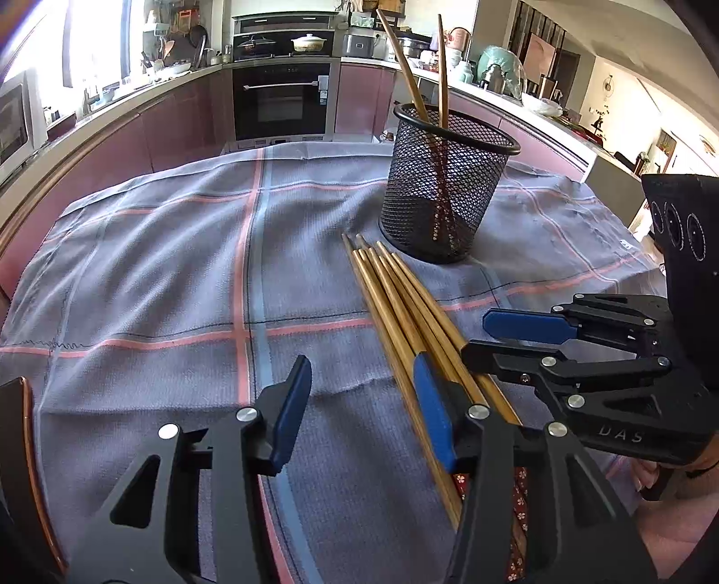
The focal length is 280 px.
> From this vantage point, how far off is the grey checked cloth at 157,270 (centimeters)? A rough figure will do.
Close to 16 centimeters.
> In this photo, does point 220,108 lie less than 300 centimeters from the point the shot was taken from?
Yes.
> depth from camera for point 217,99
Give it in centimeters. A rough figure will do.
The depth is 149 centimeters.
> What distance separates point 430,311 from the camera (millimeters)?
Its depth is about 161 millimeters.
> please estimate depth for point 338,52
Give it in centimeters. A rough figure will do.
I'd estimate 169 centimeters.
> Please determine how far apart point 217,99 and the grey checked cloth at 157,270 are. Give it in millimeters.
Best guess: 2152 millimeters.
